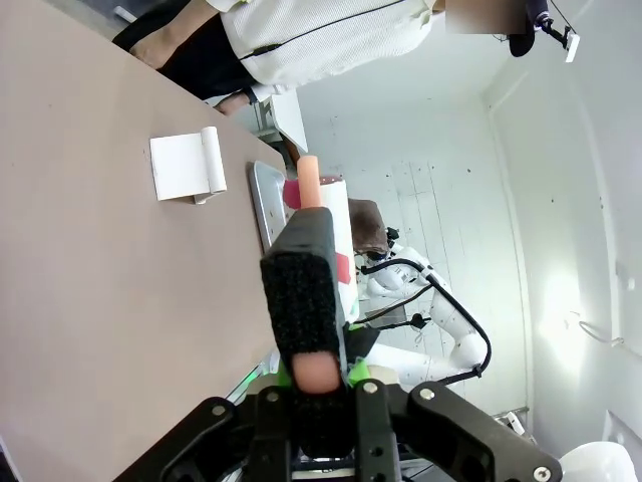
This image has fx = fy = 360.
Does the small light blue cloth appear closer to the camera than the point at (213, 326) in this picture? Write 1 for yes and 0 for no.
I can't spot any small light blue cloth.
